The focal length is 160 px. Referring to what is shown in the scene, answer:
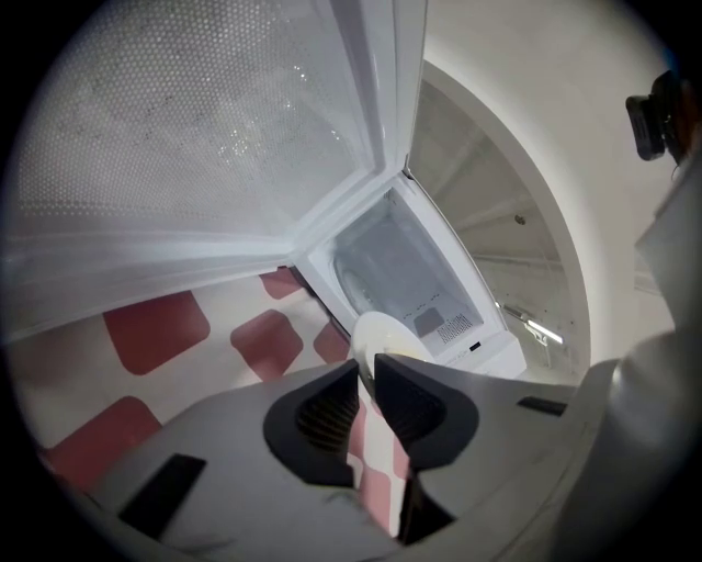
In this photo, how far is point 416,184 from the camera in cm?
22.1

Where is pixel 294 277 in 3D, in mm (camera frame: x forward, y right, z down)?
(278, -115, 1)

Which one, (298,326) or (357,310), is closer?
(298,326)

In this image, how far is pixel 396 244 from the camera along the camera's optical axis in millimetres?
480

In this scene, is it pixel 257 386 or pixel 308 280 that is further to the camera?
pixel 308 280

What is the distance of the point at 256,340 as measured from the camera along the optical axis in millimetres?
143

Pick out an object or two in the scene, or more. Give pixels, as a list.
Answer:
- plate [378, 335]

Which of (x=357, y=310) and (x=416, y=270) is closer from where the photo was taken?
(x=357, y=310)

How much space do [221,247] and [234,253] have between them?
1.6 centimetres

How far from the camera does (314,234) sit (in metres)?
0.228

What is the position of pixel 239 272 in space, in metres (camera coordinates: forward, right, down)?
(0.160, -0.134, -0.004)

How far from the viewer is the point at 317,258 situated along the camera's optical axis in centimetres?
29.3

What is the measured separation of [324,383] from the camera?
0.071 meters

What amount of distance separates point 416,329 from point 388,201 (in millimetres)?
307

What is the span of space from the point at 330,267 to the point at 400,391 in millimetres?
270

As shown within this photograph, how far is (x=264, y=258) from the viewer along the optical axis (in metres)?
0.182

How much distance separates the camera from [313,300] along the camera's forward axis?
28.1cm

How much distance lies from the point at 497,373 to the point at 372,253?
0.423m
